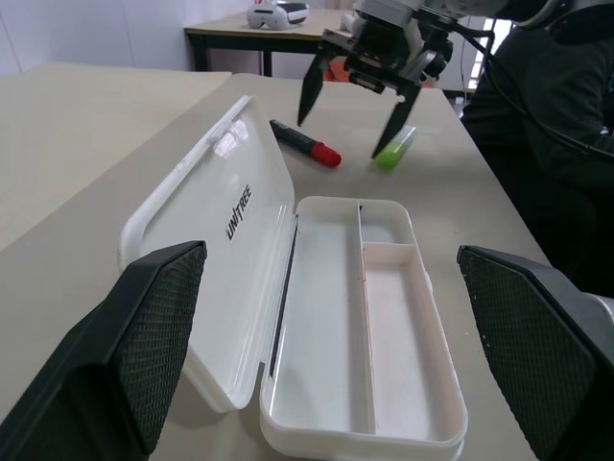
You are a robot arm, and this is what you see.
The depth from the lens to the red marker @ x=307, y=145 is 41.6 centimetres.
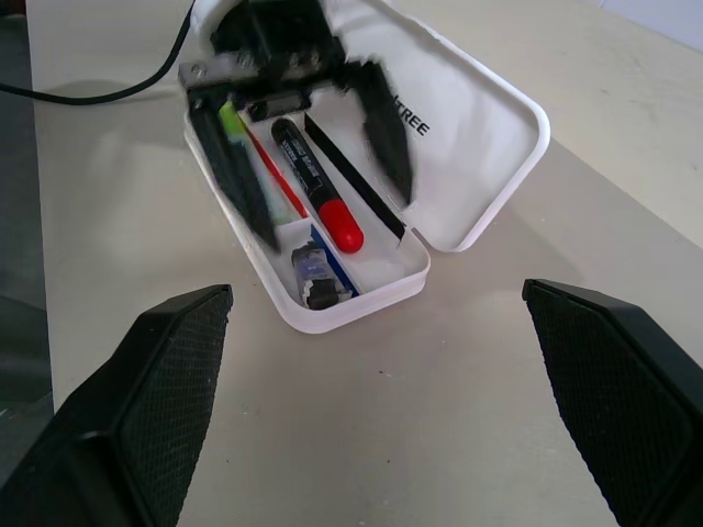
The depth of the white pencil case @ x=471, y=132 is 23.5 centimetres.
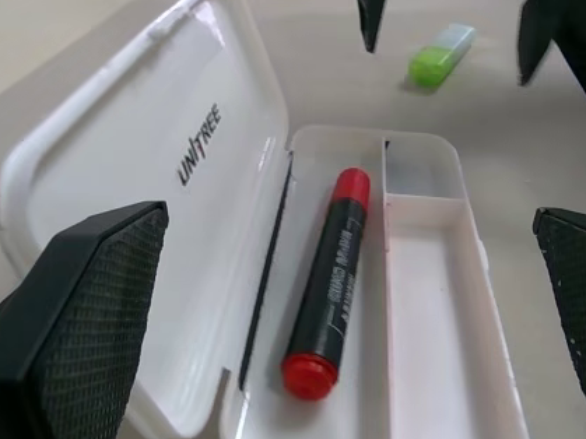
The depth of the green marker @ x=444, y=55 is 39.9 centimetres.
